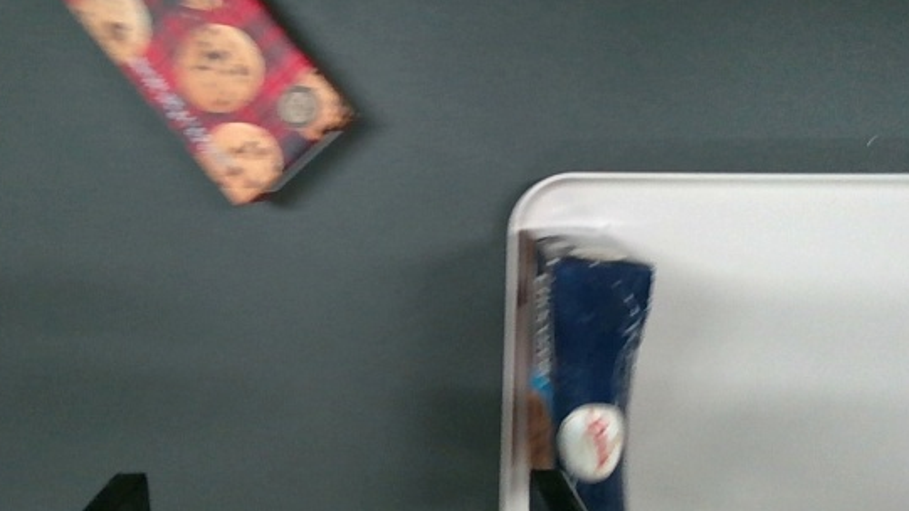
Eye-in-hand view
Q: What three-part shift, in the hand's frame, reaches the cookie box located at (214, 63)?
A: Left: 7.8 centimetres, up: 12.8 centimetres, forward: 21.3 centimetres
Q: Determine whether the tray located at (782, 357) is within 50 centimetres of the end-effector fingertips. True or false?
A: True
